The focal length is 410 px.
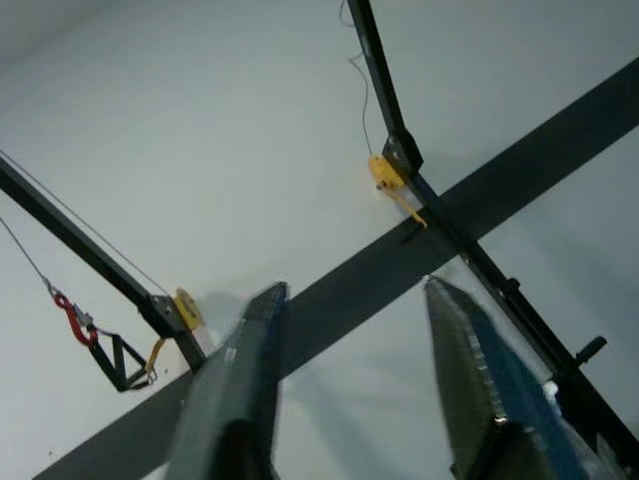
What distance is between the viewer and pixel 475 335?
83 mm

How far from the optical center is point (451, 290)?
102 mm

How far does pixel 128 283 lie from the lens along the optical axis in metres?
0.92

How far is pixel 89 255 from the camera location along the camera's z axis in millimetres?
869

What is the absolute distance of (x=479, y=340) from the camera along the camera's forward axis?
8.2 cm

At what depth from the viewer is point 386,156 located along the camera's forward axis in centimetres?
103.1

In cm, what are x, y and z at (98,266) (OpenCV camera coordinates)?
(-49.1, 6.0, 88.5)

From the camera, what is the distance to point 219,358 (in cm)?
7.9

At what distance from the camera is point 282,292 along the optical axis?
104mm

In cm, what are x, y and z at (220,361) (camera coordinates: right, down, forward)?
(-2.0, 2.3, 7.8)

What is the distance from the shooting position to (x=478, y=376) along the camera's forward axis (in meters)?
0.07

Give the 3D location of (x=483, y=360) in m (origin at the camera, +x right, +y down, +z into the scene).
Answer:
(0.030, 0.023, 0.076)
